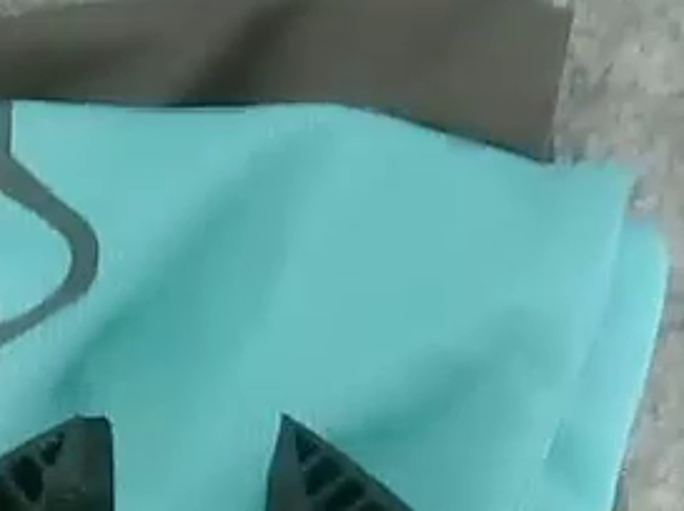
[request] Can you see whether the dark shirt seen at (241, 43) or point (607, 3) is farther from the camera?
Options: point (607, 3) | the dark shirt seen at (241, 43)
[reply] point (607, 3)
[request] I'd like the distance from the camera to the folded teal shirt seen at (119, 274).
Options: 14.2 centimeters | 9.2 centimeters | 21.9 centimeters | 33.8 centimeters
[reply] 14.2 centimeters
[request] point (677, 191) or point (121, 397) nearer to camera
Options: point (677, 191) | point (121, 397)
[reply] point (121, 397)
[request] How far apart, point to point, are the folded teal shirt seen at (119, 274) and the dark shirt seen at (241, 43)?
Options: 3.2 centimeters | 8.2 centimeters | 5.1 centimeters
[reply] 5.1 centimeters
[request] Quick sanity check: point (176, 364) more than 20 centimeters out from the camera?
Options: Yes | No
[reply] No
